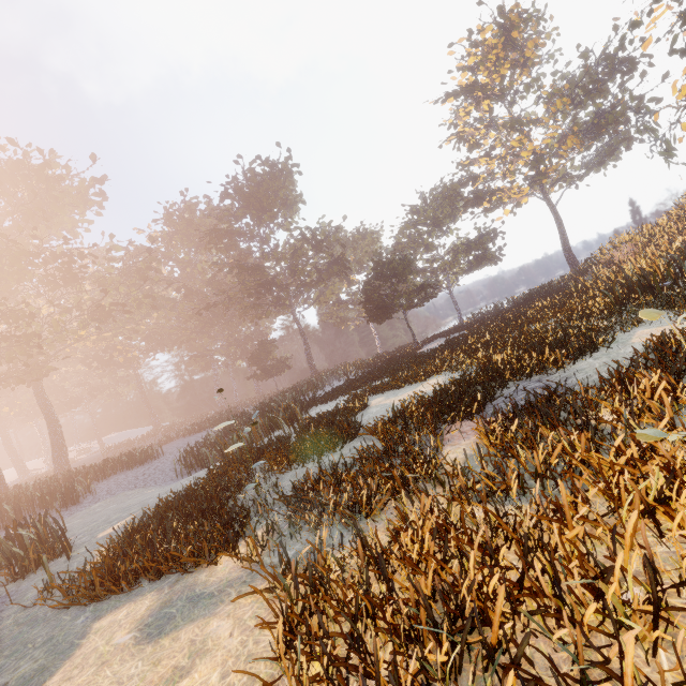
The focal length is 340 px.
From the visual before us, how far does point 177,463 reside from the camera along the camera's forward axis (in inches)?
852

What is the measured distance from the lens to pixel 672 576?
219cm

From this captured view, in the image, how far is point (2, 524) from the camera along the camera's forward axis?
1612cm

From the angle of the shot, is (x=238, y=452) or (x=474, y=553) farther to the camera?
(x=238, y=452)

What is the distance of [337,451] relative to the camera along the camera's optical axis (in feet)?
26.4

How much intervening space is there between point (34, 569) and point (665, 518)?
11603 mm

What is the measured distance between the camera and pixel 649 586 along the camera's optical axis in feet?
6.62

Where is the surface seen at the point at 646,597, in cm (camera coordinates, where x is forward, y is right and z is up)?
(203, 180, -150)

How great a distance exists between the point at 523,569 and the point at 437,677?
3.00 feet

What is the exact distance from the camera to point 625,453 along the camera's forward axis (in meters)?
3.10

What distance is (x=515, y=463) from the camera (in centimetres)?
457

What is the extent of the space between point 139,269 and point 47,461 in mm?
40546

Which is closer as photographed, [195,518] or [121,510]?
[195,518]

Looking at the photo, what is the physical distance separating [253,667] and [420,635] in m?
1.44

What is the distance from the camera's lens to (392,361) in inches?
917

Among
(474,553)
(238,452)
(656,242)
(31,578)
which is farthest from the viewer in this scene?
(656,242)

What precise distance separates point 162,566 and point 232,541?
1.78 metres

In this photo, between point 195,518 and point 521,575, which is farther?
point 195,518

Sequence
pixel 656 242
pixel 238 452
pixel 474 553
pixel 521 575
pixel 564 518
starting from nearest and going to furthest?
pixel 521 575 < pixel 474 553 < pixel 564 518 < pixel 238 452 < pixel 656 242

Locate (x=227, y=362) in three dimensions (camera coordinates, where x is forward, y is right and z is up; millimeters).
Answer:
(61094, -20524, -3532)

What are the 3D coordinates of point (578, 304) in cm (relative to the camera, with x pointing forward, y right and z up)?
(1422, 975, 158)

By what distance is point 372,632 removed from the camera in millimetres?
2699

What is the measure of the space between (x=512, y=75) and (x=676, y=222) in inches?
1081
